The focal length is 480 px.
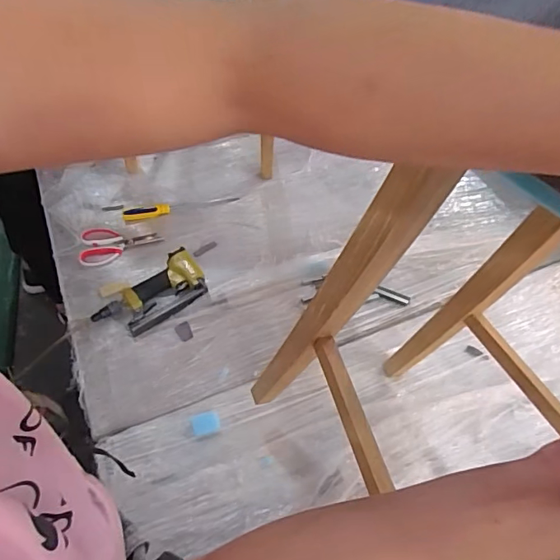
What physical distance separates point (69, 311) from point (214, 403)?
38.4cm

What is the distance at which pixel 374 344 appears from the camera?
39.02 inches

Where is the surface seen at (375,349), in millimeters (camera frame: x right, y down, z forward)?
(197, 143, 987)

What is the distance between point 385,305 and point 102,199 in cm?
74.0

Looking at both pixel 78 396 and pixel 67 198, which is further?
pixel 67 198

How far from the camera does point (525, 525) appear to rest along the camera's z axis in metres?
0.278

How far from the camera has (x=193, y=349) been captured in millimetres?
967

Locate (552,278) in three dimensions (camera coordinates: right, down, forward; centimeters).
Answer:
(62.5, -0.3, 110.8)

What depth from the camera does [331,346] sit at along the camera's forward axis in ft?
2.042

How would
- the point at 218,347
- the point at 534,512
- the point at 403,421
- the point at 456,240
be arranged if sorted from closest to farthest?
1. the point at 534,512
2. the point at 403,421
3. the point at 218,347
4. the point at 456,240

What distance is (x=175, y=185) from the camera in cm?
124.8

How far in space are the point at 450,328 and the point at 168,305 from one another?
558 millimetres

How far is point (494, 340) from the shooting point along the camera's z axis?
743mm

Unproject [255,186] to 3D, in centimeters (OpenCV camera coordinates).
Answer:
(-6.4, -24.8, 127.8)

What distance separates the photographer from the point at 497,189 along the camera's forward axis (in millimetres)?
1293

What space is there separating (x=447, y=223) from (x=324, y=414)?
1.987ft

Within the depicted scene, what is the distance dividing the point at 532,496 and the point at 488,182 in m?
1.165

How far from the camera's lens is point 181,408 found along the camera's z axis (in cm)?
88.8

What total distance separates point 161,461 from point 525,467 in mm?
670

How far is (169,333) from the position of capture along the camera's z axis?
0.984 m

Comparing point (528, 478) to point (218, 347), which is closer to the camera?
point (528, 478)

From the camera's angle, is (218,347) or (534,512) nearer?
(534,512)

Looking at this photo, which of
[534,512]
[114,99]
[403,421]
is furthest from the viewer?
[403,421]
